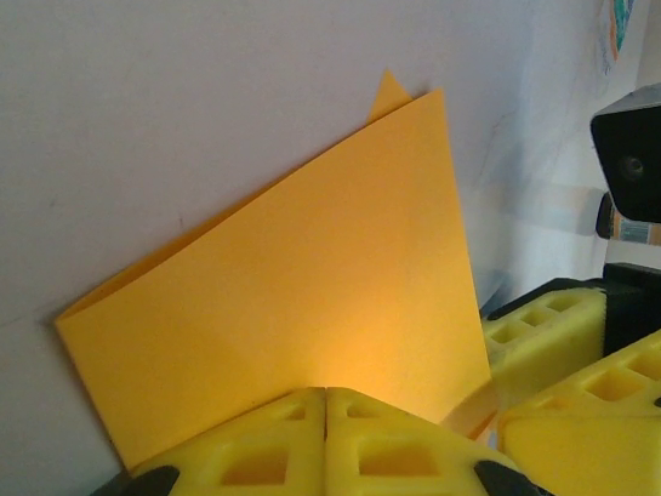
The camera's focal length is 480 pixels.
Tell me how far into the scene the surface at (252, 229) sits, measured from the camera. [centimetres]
around 7.6 centimetres
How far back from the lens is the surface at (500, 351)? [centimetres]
around 15.1 centimetres
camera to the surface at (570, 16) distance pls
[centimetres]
around 21.1 centimetres
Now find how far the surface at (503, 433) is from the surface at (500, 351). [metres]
around 0.032 metres
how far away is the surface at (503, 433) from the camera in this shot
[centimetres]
around 12.5 centimetres
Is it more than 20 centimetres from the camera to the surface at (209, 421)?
no
